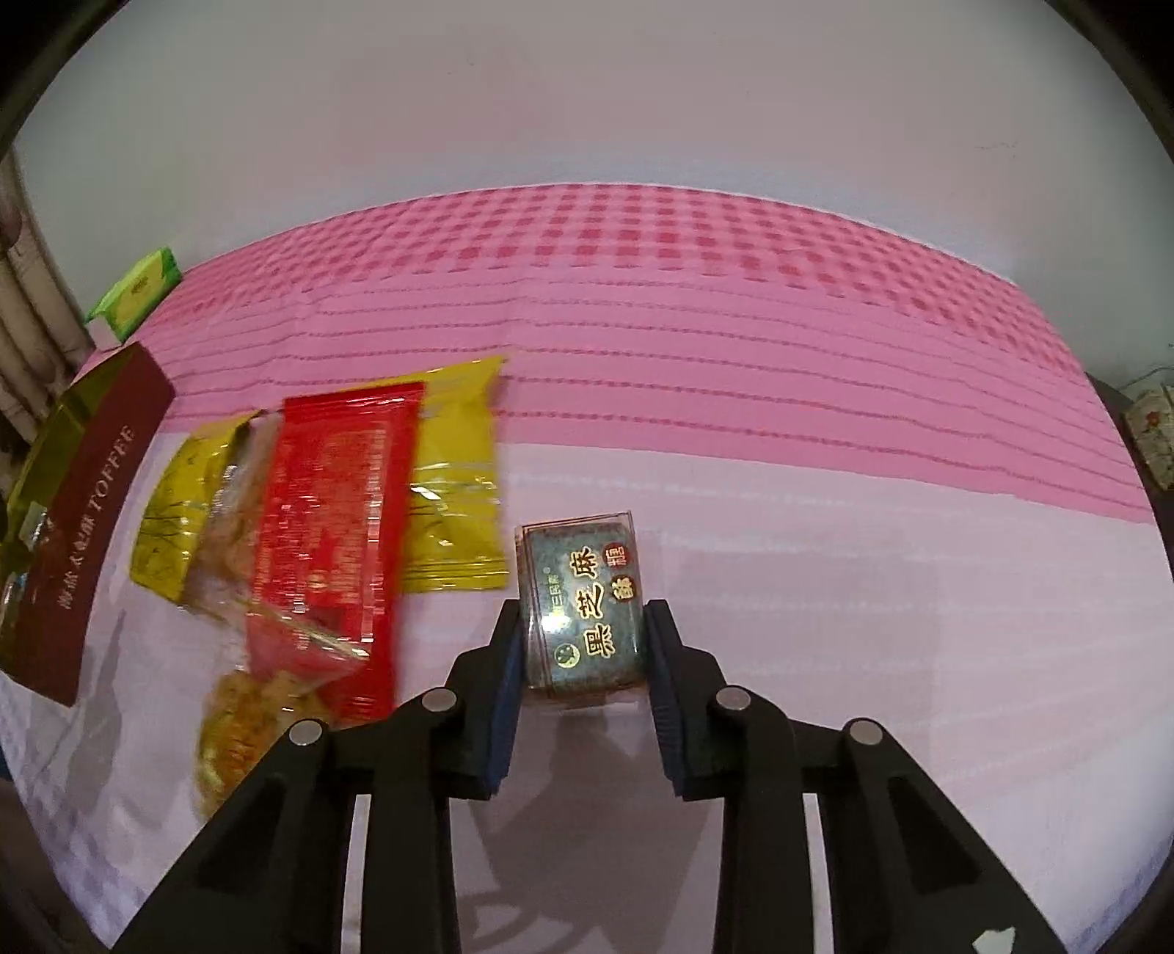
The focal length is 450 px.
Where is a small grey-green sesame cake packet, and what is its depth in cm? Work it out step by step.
Pixel: (577, 568)
Edge pixels: (522, 611), (641, 601)
Size in the image = sqrt((641 - 522)^2 + (611 - 601)^2) = 119 px
True size ≈ 2.9 cm
Distance from the camera = focal length * true size / size in the image = 450 * 2.9 / 119 = 11.0 cm
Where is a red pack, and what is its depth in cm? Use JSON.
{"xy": [336, 494], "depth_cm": 12.7}
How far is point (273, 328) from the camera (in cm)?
23.6
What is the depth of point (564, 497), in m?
0.153
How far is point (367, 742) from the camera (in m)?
0.068
